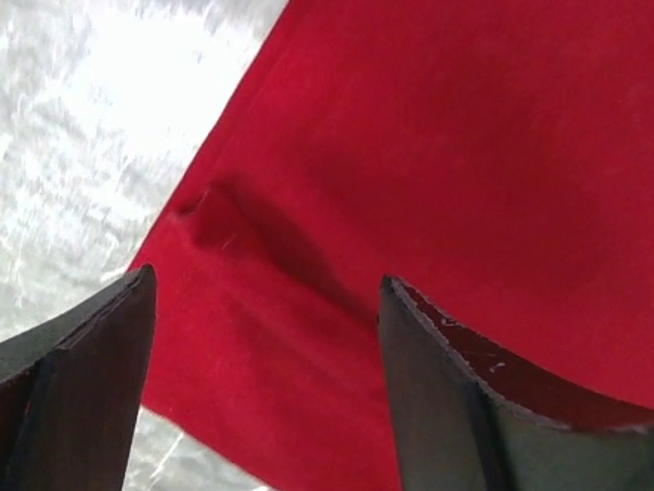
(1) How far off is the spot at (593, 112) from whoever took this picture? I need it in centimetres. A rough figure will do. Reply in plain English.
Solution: The spot at (593, 112) is at a depth of 20 centimetres.
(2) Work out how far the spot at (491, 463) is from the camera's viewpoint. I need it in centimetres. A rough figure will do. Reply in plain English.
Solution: The spot at (491, 463) is at a depth of 7 centimetres.
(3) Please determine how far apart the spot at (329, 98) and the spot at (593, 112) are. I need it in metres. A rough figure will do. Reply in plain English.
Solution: distance from the spot at (329, 98) to the spot at (593, 112) is roughly 0.09 metres
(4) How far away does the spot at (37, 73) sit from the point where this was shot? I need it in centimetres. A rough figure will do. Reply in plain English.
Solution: The spot at (37, 73) lies at roughly 21 centimetres from the camera.
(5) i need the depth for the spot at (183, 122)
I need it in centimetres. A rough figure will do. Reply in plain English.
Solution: Along the camera's viewing axis, the spot at (183, 122) is 21 centimetres out.
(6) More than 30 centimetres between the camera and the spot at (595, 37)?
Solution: no
